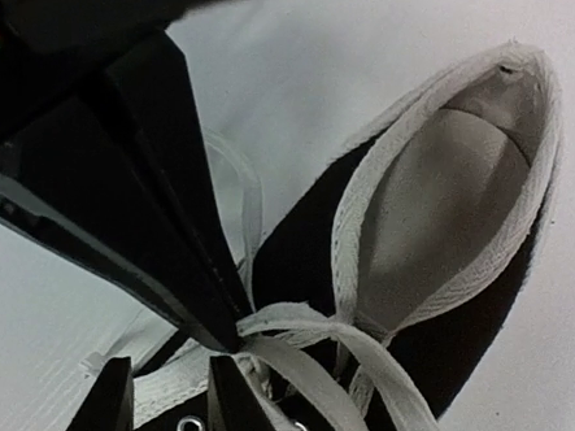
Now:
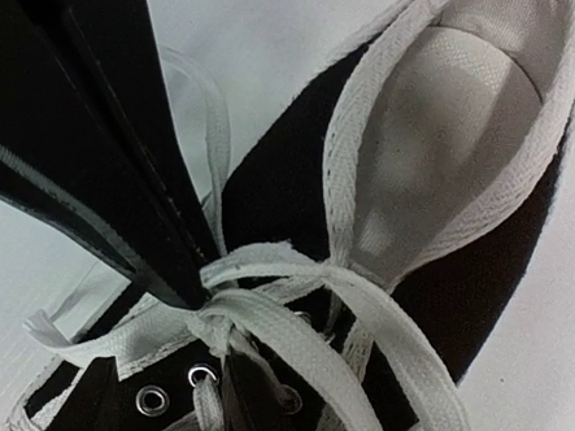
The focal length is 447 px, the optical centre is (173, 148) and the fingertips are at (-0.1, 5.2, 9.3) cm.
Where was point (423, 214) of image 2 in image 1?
[423, 273]
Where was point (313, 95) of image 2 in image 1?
[331, 177]
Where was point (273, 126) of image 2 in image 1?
[298, 203]
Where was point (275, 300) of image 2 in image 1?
[294, 346]
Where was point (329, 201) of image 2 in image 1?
[335, 267]
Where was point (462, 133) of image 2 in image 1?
[463, 198]
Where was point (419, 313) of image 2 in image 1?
[410, 361]
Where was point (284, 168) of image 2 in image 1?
[304, 237]
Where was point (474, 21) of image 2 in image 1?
[475, 103]
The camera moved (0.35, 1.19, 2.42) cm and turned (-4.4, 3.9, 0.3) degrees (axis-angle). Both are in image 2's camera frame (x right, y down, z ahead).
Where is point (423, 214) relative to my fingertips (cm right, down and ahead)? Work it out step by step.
In image 1: (423, 273)
Lens distortion: too large to triangulate
Estimated depth ~ 10.4 cm
Right of the camera ~ 6.6 cm
Down from the camera ~ 1.7 cm
Offset = (right, down, depth) - fingertips = (6.6, 1.7, 10.4) - (-0.1, 5.2, 9.3) = (6.7, -3.5, 1.1) cm
Would closing now pinch that exact spot? no
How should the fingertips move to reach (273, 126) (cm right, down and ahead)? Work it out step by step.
In image 1: (298, 203)
Lens distortion: small
Corrected for the turn = (298, 203) rotated by (4.4, -3.9, -0.3) degrees = (265, 167)
Parallax in y = 167 - 126 = 41 px
Pixels from centre = 167 - 148 = 19 px
Depth = (focal length * move down - pixels from centre * move ahead) / parallax = (447 * 1.19 - 19 * 2.42) / 41 = (531.93 - 45.98) / 41 = 485.95 / 41 = 11.9 cm
Right of the camera = (x - centre x) * depth / focal length = (273 - 173) * 11.9 / 447 = 2.7 cm
Down from the camera = (y - centre y) * depth / focal length = (126 - 148) * 11.9 / 447 = -0.6 cm
Offset = (right, down, depth) - fingertips = (2.7, -0.6, 11.9) - (-0.1, 5.2, 9.3) = (2.8, -5.8, 2.6) cm
Would closing now pinch that exact spot? no
